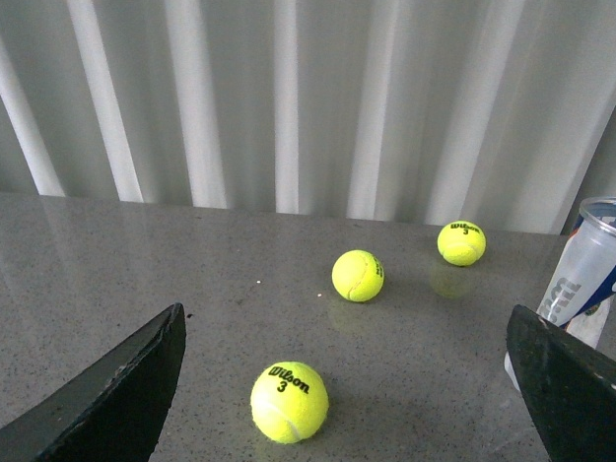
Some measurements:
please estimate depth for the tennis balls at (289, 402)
0.324m
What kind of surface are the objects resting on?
A dark, speckled flat surface
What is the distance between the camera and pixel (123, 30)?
0.586m
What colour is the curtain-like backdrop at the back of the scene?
The backdrop is a pale grey.
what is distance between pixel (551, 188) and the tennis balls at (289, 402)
0.591m
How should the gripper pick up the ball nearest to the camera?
Close the jaws evenly on opposite sides of its middle, firmly enough to stop it rolling away but without squashing it.
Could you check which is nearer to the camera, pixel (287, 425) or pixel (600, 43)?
pixel (287, 425)
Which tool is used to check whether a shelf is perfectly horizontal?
A spirit level
